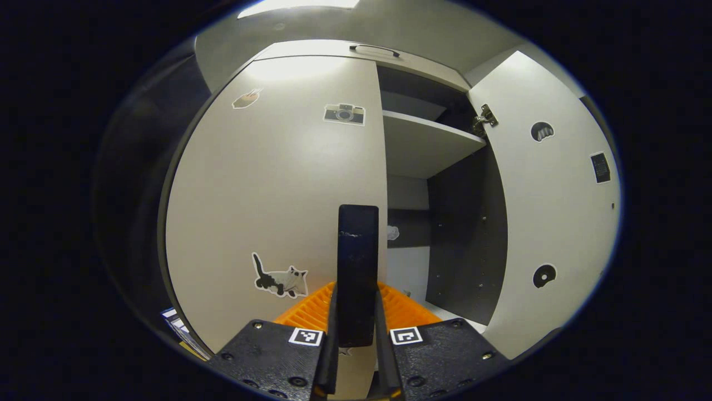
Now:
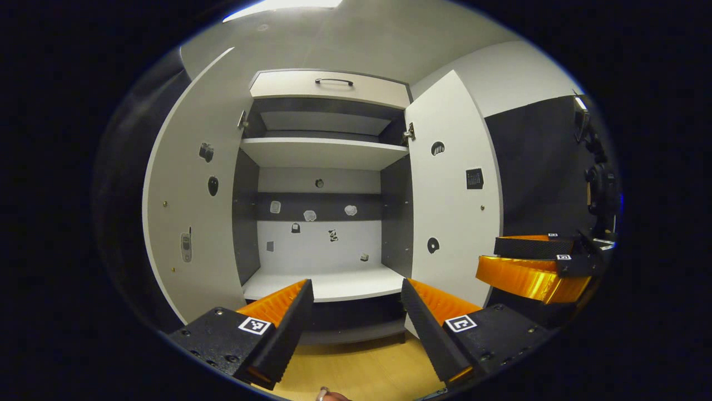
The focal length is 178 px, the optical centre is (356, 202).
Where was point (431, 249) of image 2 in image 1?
[541, 282]
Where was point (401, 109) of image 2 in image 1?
[463, 91]
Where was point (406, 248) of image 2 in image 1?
[479, 284]
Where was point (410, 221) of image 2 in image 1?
[495, 242]
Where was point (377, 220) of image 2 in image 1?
[424, 247]
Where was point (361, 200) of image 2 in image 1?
[405, 218]
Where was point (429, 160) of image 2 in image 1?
[530, 148]
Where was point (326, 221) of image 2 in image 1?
hidden
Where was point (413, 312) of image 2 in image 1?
on the gripper
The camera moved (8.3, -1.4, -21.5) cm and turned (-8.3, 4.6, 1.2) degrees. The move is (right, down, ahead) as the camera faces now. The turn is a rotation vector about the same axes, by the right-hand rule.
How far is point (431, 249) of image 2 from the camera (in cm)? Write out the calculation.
In image 1: (541, 282)
Lens distortion: too large to triangulate
Depth ≈ 37.7 cm
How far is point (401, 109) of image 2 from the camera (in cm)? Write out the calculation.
In image 1: (463, 91)
Lens distortion: too large to triangulate
Depth ≈ 47.5 cm
